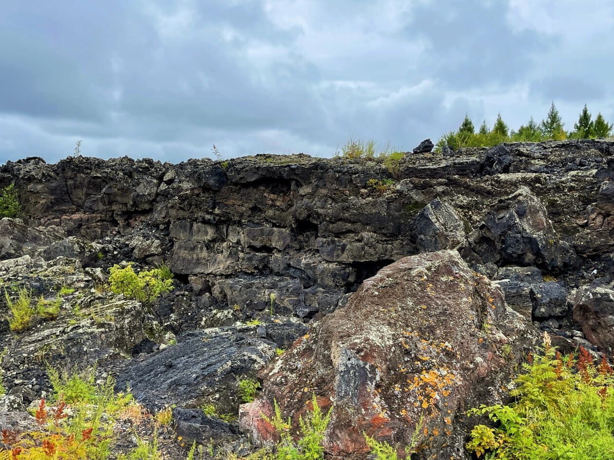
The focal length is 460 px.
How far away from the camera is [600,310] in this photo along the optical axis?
842cm

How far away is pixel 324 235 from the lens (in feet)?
47.2

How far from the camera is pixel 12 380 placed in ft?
31.3

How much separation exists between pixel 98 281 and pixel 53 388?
582 centimetres

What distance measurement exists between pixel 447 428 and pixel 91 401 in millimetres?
5750

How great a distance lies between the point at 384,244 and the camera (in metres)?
13.5

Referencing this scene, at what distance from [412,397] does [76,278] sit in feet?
41.0

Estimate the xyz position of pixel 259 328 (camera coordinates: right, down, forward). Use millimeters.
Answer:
(-1053, 2208, 10096)

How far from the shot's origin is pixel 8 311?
12672mm

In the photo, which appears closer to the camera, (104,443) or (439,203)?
(104,443)

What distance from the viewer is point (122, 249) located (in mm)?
17488

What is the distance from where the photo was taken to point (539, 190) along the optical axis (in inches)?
483

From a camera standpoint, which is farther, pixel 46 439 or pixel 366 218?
pixel 366 218

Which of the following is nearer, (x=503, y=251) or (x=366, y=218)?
(x=503, y=251)

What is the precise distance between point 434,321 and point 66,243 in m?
14.9

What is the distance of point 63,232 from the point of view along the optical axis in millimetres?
18668

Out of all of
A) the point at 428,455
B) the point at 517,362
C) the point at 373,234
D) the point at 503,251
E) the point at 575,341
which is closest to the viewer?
the point at 428,455

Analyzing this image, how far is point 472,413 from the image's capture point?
16.6 feet

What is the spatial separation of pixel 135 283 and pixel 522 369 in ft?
36.5

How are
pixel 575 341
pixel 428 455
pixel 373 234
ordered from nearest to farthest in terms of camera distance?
pixel 428 455 → pixel 575 341 → pixel 373 234

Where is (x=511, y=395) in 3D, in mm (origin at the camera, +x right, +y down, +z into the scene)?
(2561, 2068, 5452)

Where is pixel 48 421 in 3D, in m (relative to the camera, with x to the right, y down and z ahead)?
(-2.96, 2.20, 5.26)

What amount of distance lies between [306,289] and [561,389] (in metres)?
9.13
